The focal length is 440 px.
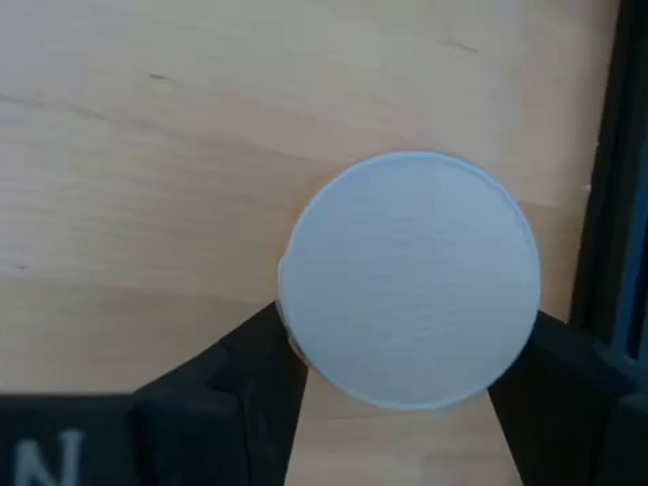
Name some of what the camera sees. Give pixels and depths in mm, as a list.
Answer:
- white-capped bottle (409, 276): 74 mm

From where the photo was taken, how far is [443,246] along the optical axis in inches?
2.92

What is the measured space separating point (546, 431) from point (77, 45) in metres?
0.142

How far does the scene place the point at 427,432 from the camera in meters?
0.150

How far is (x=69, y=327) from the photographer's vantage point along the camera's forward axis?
12.3cm

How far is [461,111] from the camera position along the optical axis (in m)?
0.149

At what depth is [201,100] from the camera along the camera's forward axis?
12.8 cm

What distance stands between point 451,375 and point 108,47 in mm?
120

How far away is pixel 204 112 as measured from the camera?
0.421ft

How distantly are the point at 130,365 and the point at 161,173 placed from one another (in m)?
0.055

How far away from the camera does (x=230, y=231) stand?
132mm

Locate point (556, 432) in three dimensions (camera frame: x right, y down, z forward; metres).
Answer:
(0.038, 0.031, 0.070)

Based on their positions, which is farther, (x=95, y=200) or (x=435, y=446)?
(x=435, y=446)

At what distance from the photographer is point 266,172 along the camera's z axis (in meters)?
0.134

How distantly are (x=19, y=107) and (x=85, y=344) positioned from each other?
0.065m

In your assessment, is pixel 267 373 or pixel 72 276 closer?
pixel 267 373

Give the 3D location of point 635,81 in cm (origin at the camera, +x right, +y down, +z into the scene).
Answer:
(11.2, -5.8, 15.1)
